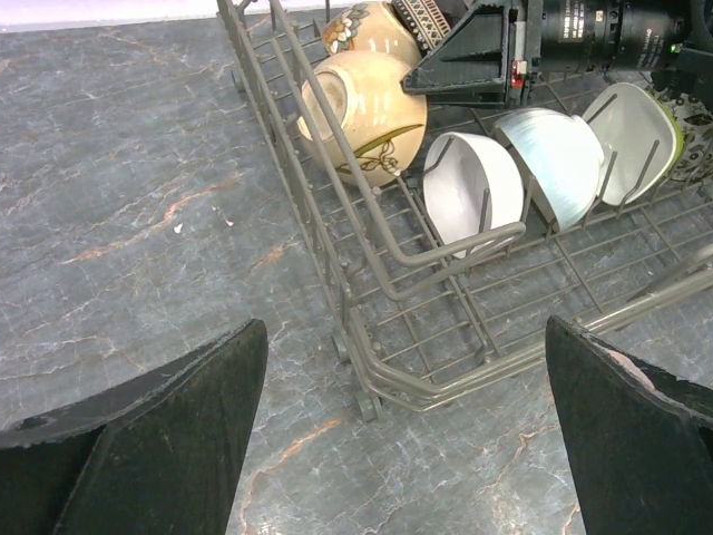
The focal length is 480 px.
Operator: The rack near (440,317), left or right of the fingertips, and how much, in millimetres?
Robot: Right 31 mm.
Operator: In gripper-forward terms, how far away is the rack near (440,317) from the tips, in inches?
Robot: 6.6 in.
